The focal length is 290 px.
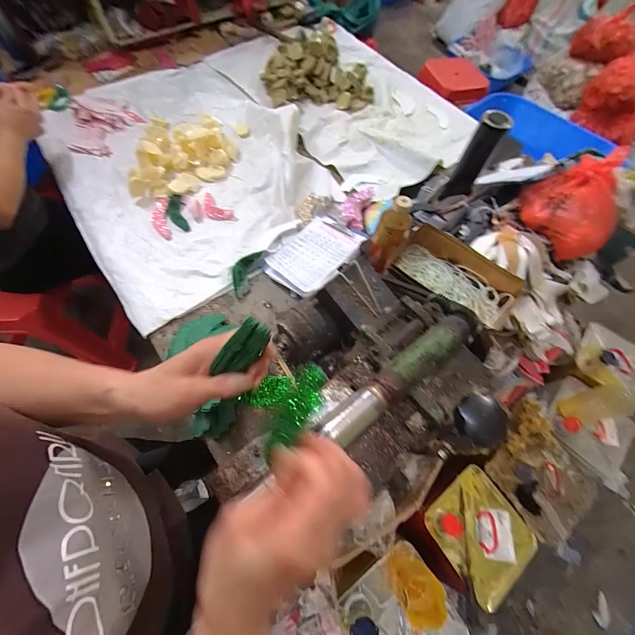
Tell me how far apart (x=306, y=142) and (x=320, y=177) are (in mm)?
192

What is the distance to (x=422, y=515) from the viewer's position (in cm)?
78.5

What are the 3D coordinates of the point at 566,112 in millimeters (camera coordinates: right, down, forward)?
(1663, -1368, 1911)

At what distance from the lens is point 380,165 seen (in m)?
0.843

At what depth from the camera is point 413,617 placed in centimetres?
59.7

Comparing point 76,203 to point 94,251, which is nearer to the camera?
point 94,251

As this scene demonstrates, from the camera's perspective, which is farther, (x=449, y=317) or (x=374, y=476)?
(x=449, y=317)

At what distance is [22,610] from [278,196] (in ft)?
2.509

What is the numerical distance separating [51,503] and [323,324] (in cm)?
33.3

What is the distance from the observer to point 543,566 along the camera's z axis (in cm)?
101.3

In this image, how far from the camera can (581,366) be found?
102.1 cm

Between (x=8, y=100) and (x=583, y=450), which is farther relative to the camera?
(x=583, y=450)

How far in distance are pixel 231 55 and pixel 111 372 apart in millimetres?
1297

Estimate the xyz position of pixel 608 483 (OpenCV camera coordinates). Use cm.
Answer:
(116.8, 66.6, 115.0)

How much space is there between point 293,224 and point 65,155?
696 mm

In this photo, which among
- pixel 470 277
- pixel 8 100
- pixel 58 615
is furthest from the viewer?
pixel 8 100

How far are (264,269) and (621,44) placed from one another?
2.674 m

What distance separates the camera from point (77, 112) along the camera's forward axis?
2.780 feet

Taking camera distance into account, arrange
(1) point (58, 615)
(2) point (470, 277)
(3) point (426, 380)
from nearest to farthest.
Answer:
(1) point (58, 615) → (3) point (426, 380) → (2) point (470, 277)

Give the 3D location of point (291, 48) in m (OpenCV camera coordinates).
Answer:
(-0.092, -0.938, 1.000)

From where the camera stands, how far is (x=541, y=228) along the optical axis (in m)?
0.650

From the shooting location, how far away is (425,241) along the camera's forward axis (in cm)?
60.0

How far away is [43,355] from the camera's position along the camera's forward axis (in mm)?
273
